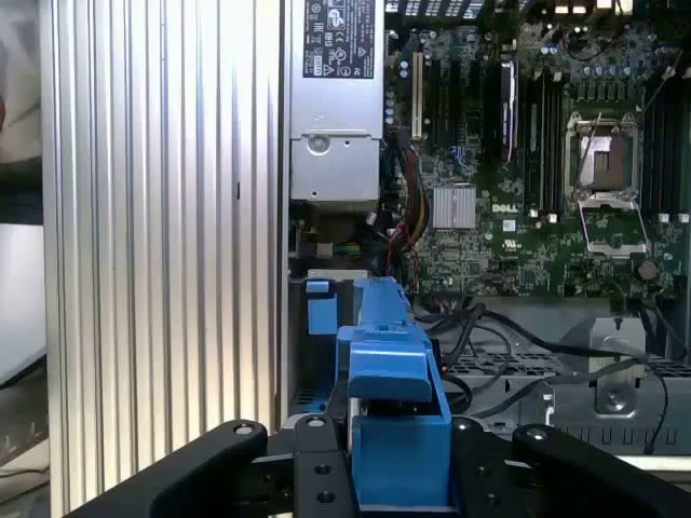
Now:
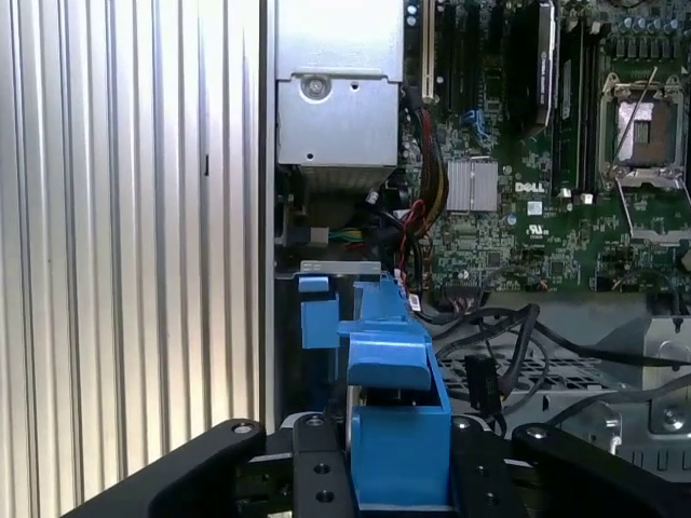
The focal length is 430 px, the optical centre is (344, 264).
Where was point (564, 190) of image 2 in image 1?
[531, 211]
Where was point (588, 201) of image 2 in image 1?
[553, 220]
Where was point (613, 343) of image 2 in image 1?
[571, 339]
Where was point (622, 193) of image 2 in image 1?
[582, 213]
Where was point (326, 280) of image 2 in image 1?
[327, 283]
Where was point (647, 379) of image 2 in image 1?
[593, 367]
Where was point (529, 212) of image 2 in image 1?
[504, 229]
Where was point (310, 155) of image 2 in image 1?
[314, 193]
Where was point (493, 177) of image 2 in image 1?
[472, 200]
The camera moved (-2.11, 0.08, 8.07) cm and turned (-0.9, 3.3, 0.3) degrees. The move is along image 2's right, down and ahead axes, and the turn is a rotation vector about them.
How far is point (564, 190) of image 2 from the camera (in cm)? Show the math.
Match in image 1: (531, 211)
Lens distortion: small
Without the rotation = (531, 211) rotated by (0.9, -3.3, -0.3) degrees = (502, 205)
Parallax in x = 502 - 564 = -62 px
Pixels from centre = 502 - 344 = 158 px
Depth = (focal length · move right - pixels from centre · move ahead) / parallax = (430 · (-2.11) - 158 · 8.07) / (-62) = (-907.3 - 1275.06) / (-62) = -2182.36 / (-62) = 35.2 cm
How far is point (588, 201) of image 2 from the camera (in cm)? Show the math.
Match in image 1: (553, 220)
Lens distortion: small
Without the rotation = (553, 220) rotated by (0.9, -3.3, -0.3) degrees = (523, 213)
Parallax in x = 523 - 588 = -65 px
Pixels from centre = 523 - 344 = 179 px
Depth = (focal length · move right - pixels from centre · move ahead) / parallax = (430 · (-2.11) - 179 · 8.07) / (-65) = (-907.3 - 1444.53) / (-65) = -2351.83 / (-65) = 36.2 cm
